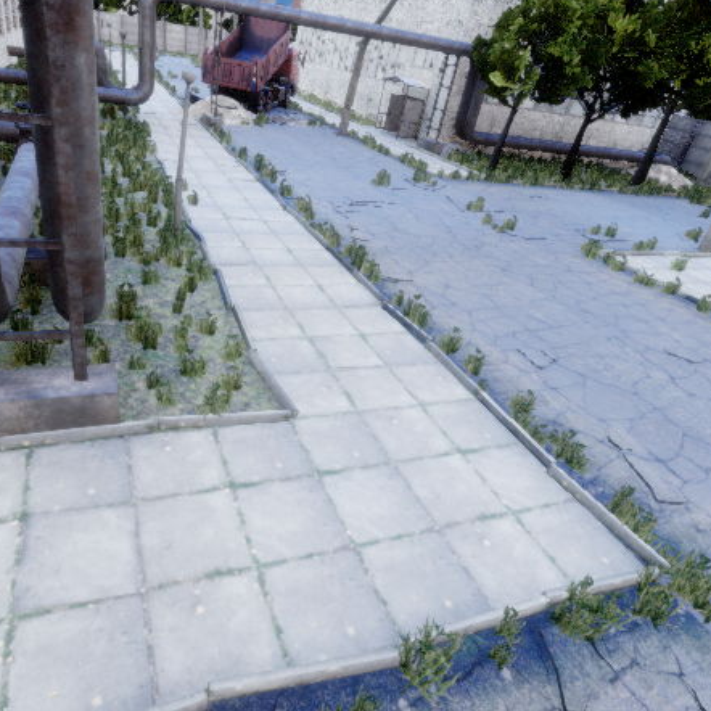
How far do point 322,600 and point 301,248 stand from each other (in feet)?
29.5

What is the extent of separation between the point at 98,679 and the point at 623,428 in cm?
735

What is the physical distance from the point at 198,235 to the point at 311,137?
18.0m

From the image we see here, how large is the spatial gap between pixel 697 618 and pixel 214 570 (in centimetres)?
467

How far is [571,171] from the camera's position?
2958 centimetres

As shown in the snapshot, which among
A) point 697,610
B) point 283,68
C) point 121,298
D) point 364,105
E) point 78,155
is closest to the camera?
point 78,155

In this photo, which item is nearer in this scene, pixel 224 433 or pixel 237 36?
pixel 224 433

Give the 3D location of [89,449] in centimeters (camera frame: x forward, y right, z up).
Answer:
(539, -295, -104)

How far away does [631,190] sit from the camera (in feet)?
93.4

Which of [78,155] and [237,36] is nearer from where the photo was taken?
[78,155]

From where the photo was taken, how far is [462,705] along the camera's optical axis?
4128mm

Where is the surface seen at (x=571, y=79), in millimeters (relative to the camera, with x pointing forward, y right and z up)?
(24413, 9594, 12484)

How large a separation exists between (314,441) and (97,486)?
252 centimetres

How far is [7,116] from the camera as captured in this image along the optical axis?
12.8 feet

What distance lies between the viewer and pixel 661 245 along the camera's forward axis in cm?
1936

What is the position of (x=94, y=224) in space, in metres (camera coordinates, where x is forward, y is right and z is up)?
(4.99, -2.69, 1.35)

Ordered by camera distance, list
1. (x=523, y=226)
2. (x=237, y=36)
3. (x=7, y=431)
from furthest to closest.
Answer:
(x=237, y=36), (x=523, y=226), (x=7, y=431)

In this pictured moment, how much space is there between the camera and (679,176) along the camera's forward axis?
1339 inches

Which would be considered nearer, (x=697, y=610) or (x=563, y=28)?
(x=697, y=610)

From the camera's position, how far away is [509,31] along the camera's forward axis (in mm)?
23720

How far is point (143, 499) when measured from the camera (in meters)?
5.01

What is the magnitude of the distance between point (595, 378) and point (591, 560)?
4373 mm

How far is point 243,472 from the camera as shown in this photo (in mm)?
5646
